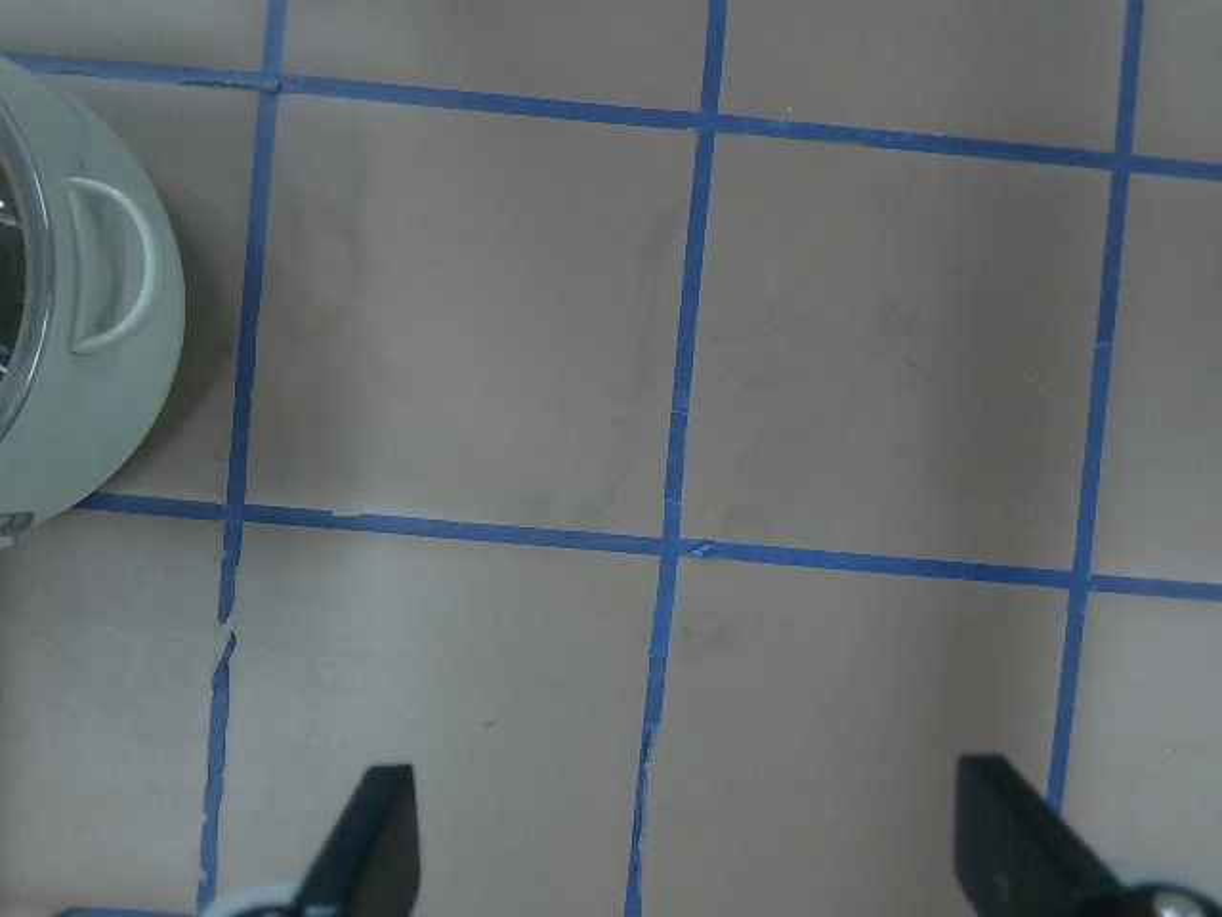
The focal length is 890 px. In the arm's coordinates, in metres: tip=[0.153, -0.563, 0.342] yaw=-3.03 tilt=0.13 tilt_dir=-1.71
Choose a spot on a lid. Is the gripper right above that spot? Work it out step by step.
Lid: at (27, 329)
Spot straight below the gripper: (623, 577)
Gap right in the picture ≈ -0.249 m
Gap up in the picture ≈ 0.122 m
Picture right, in the arm's axes = (cos(yaw), sin(yaw)) = (cos(-3.03), sin(-3.03)) = (-0.994, -0.111)
Picture up, in the arm's axes = (-sin(yaw), cos(yaw)) = (0.111, -0.994)
Move = gap right × picture right + gap up × picture up = -0.249 × (-0.994, -0.111) + 0.122 × (0.111, -0.994) = (0.261, -0.094) m
Target = tip + move = (0.153, -0.563) + (0.261, -0.094) = (0.414, -0.657) m
Distance to move = √(0.261² + (-0.094)²) = 0.277 m
Lined up (within 0.02 m)? 0.277 ≥ 0.02, so no
